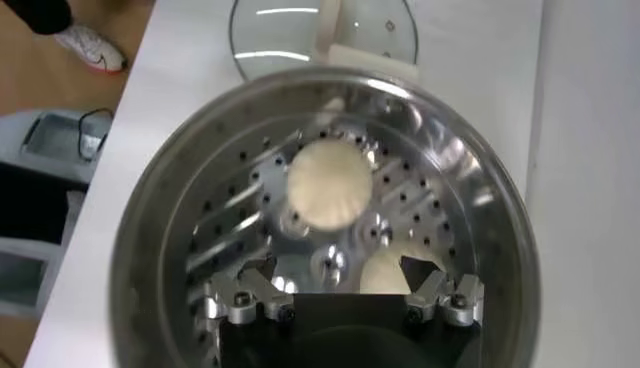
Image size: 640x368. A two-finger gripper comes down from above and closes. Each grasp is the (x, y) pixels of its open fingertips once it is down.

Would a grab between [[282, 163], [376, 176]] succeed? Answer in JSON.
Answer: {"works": true}

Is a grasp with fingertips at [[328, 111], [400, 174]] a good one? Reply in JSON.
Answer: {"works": false, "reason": "misses"}

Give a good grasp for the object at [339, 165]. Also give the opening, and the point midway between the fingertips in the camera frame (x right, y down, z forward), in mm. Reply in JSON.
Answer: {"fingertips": [[285, 157], [370, 213]], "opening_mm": 90, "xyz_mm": [4, 0, 288]}

